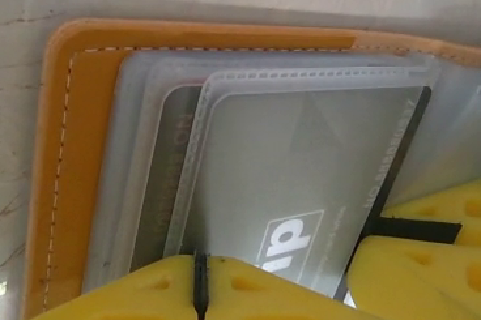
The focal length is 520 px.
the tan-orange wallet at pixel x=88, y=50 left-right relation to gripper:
left
